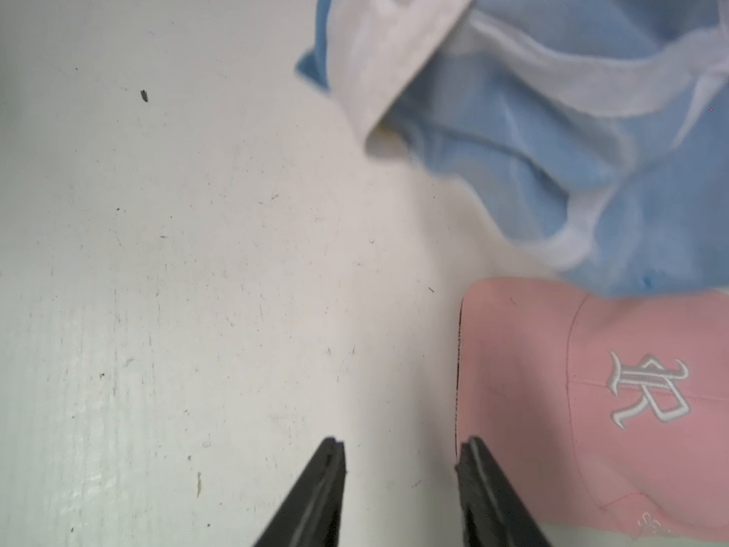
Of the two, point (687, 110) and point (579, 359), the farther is point (579, 359).
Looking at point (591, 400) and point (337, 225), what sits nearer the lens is point (591, 400).
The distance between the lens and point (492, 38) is 82 mm.
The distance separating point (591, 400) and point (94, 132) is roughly 358 mm.
